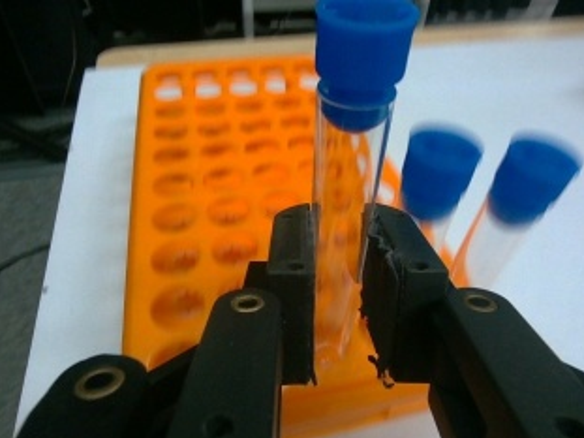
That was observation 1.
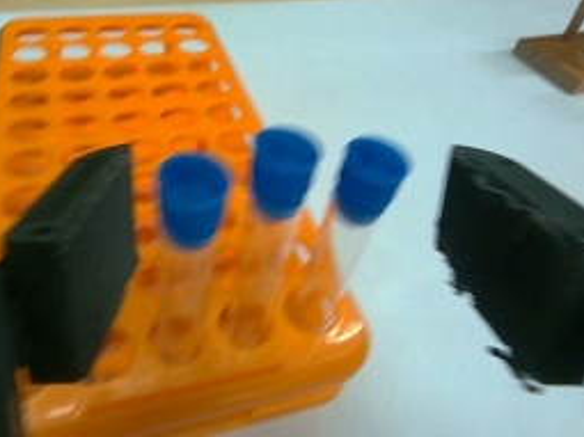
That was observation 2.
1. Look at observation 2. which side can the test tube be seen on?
left
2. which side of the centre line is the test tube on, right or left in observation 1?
right
